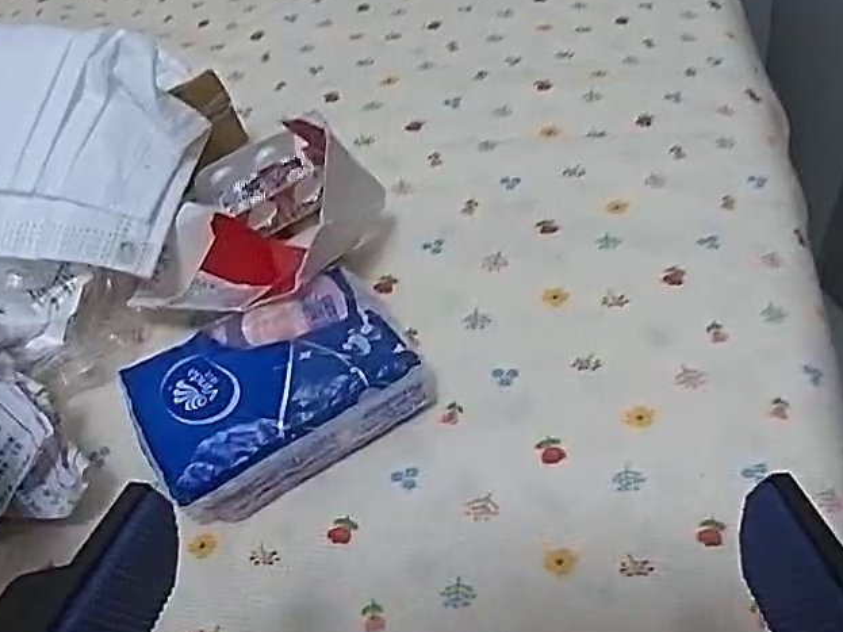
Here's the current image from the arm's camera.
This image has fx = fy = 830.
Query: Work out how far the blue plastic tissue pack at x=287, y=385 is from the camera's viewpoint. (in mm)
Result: 207 mm
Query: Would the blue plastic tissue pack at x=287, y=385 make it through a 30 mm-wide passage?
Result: no
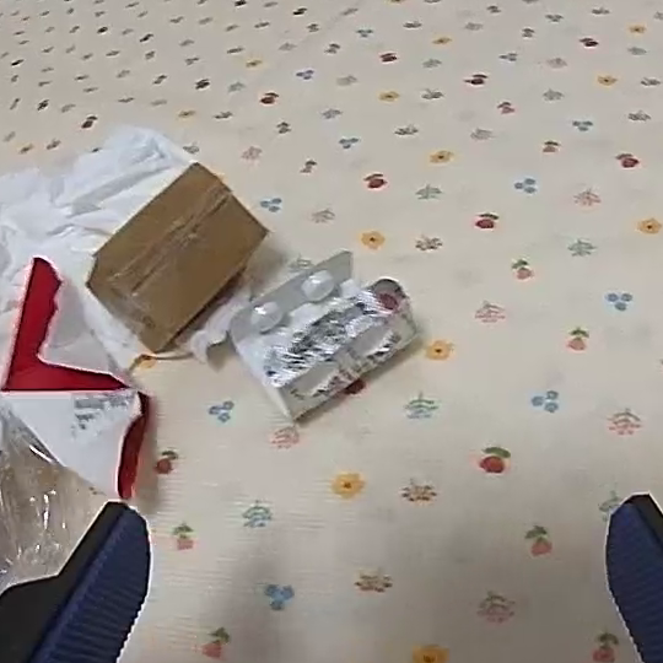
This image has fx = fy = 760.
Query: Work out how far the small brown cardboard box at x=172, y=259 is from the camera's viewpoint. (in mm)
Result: 208 mm
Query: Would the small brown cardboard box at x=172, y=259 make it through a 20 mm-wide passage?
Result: no
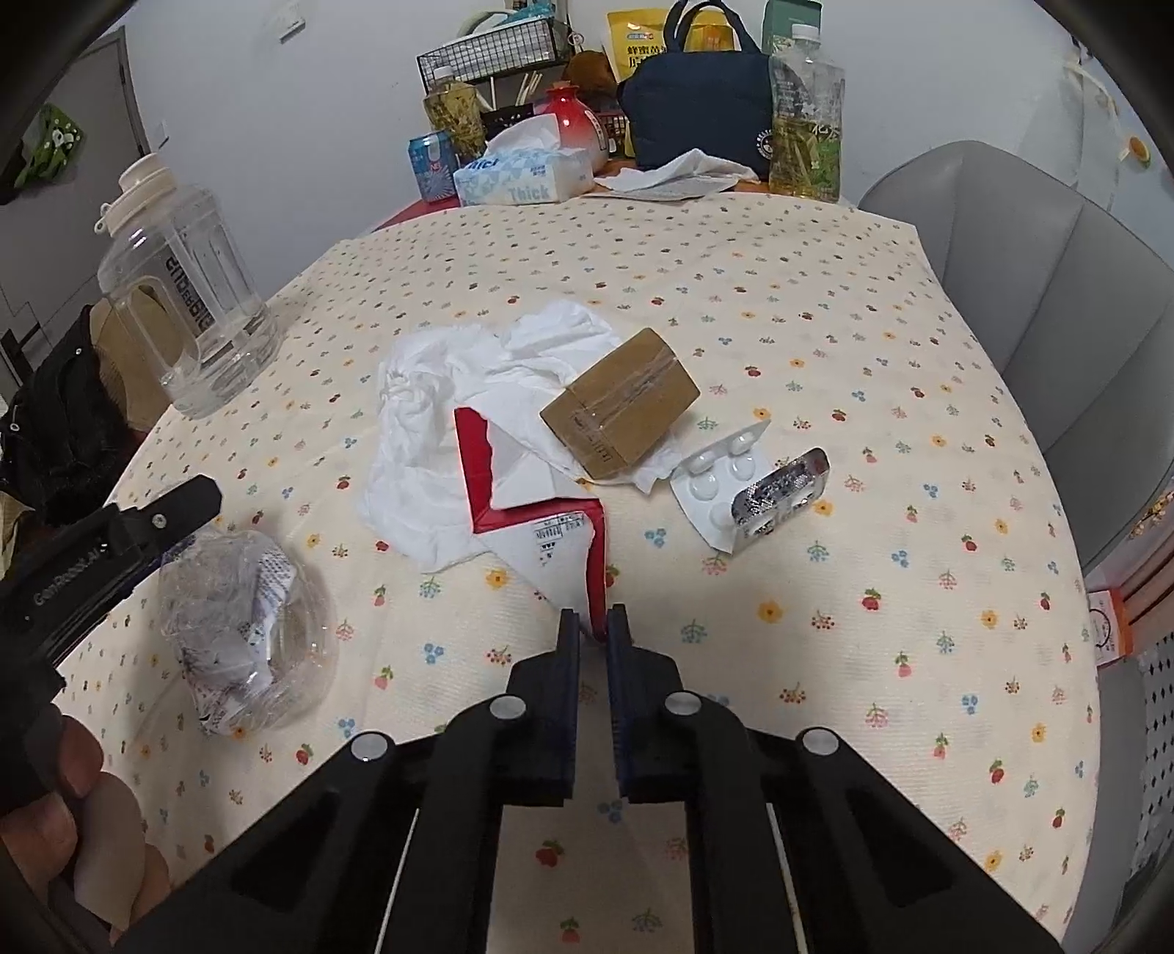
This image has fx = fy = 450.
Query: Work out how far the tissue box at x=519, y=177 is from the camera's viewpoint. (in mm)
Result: 380 mm
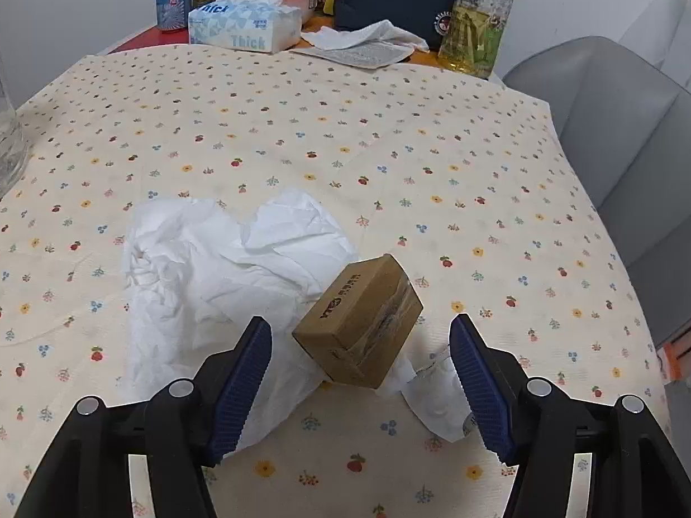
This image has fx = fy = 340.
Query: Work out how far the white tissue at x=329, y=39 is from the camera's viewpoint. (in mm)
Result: 454 mm
